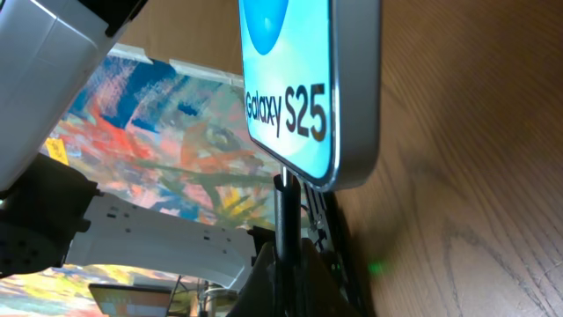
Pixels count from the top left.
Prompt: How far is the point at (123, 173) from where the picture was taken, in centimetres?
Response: Close to 105.3 centimetres.

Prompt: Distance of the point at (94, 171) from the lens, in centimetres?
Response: Roughly 103.0 centimetres.

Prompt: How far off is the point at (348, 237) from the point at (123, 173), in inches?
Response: Somewhere around 36.1 inches.

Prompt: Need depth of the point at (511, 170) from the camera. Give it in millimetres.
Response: 243 millimetres from the camera.

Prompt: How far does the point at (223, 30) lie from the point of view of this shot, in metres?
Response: That's 0.700 metres.

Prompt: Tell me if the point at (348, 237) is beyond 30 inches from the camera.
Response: Nope

